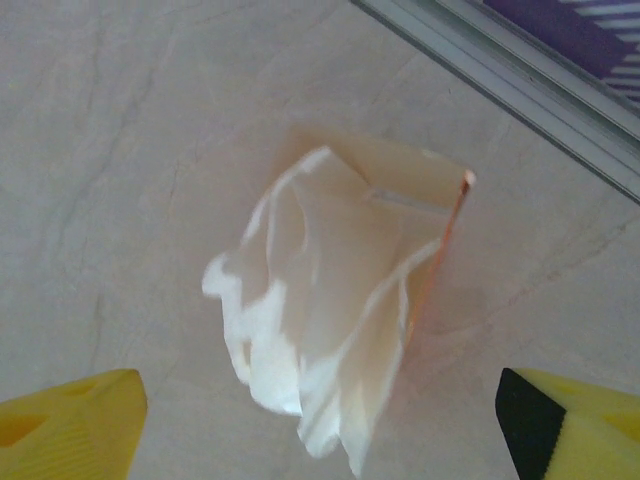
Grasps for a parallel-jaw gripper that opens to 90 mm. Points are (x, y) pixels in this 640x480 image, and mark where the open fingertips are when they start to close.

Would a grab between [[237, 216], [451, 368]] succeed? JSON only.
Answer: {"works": true}

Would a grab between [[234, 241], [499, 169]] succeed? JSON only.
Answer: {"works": false, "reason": "slips"}

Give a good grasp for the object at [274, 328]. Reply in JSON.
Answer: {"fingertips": [[215, 240], [447, 332]]}

